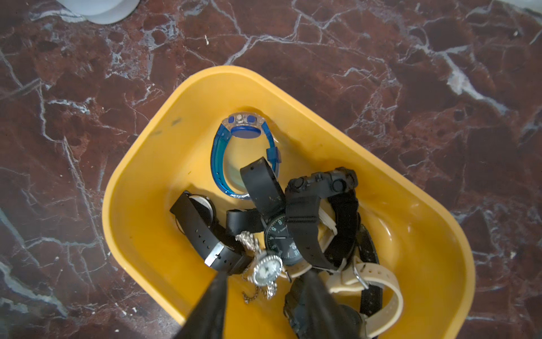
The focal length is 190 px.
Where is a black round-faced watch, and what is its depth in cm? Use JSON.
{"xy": [264, 189], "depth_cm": 14.4}
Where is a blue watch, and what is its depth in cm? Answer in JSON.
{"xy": [243, 125], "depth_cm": 17.3}
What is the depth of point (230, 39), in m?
0.22
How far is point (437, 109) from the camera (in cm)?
20.1
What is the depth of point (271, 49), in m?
0.22
